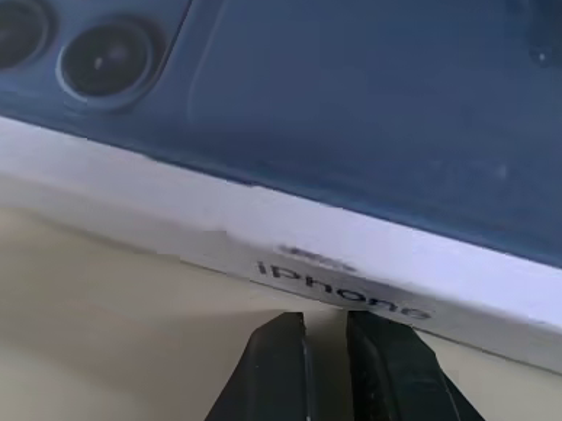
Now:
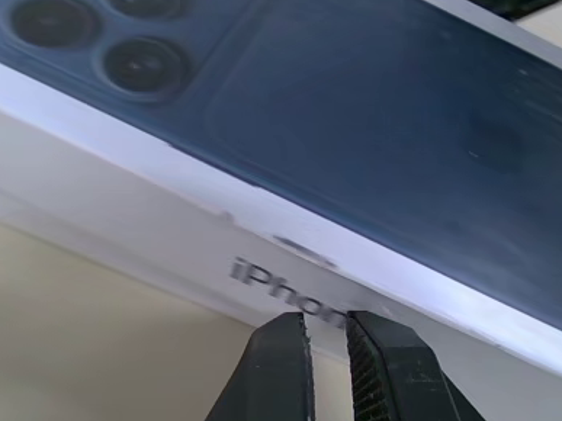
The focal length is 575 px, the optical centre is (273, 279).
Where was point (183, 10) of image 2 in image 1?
moved
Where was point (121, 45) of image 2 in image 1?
moved
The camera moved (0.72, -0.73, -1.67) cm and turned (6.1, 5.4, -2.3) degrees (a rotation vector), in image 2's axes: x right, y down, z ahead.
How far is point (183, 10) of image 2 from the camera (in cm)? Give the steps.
In image 1: it moved, so can't triangulate
Depth by eye ≈ 10.8 cm
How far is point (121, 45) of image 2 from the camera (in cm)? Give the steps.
In image 1: it moved, so can't triangulate
Depth by eye ≈ 10.0 cm
